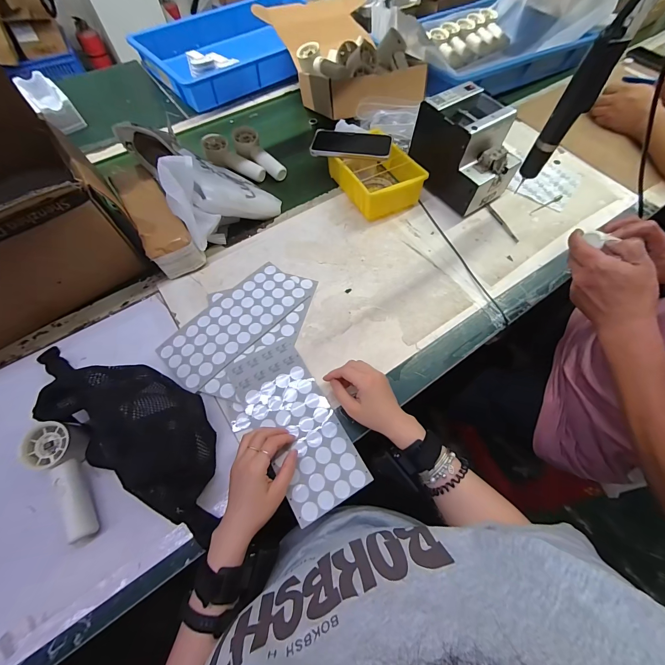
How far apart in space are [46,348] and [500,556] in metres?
0.657

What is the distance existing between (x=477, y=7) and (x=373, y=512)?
1437 mm

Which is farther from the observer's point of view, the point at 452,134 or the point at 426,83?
the point at 426,83

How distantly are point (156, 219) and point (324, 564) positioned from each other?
1.787 ft

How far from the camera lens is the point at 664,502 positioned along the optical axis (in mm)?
377

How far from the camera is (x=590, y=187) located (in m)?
0.673

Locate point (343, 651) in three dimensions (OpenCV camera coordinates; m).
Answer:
(0.008, 0.220, 0.213)

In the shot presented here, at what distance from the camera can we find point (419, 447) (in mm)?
395

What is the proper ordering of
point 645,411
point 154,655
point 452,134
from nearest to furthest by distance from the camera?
point 154,655 < point 645,411 < point 452,134

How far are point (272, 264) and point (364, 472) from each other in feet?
1.265

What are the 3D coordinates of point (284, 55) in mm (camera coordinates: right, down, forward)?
(-130, -750, 832)

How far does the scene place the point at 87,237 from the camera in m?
0.484

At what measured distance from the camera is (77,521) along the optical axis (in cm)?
36.8

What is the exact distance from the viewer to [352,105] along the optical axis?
0.693 m

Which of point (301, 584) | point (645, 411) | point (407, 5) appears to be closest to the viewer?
point (301, 584)

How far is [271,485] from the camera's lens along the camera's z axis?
1.237 feet

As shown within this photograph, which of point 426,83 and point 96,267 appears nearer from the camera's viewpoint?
point 96,267

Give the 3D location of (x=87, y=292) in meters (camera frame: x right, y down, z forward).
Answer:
(-0.435, -0.072, 0.545)

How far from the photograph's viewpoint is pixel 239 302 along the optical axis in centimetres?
53.7

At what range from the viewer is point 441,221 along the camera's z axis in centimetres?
63.0

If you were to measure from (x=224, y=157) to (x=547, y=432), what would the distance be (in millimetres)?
880

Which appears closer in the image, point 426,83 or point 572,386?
point 572,386

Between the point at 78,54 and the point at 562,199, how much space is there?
2.739m
